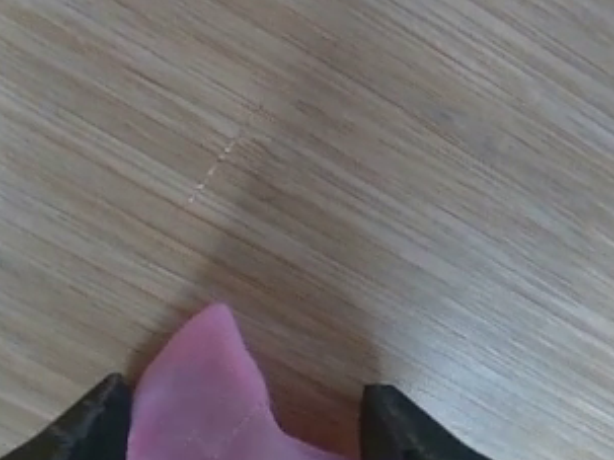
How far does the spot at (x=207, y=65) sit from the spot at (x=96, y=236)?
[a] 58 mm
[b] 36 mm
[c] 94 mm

[b] 36 mm

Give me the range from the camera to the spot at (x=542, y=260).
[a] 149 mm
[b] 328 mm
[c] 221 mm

[a] 149 mm

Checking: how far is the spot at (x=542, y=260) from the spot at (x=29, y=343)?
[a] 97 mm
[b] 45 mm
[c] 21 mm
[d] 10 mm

[a] 97 mm

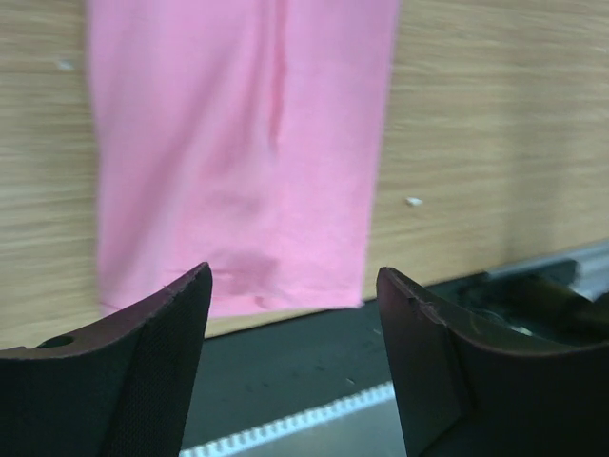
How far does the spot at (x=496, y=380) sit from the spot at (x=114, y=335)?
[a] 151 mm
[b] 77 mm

[b] 77 mm

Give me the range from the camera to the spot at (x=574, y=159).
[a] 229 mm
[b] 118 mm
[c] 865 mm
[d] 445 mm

[d] 445 mm

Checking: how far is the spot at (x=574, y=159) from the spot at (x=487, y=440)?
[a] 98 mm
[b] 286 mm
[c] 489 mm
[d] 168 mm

[c] 489 mm

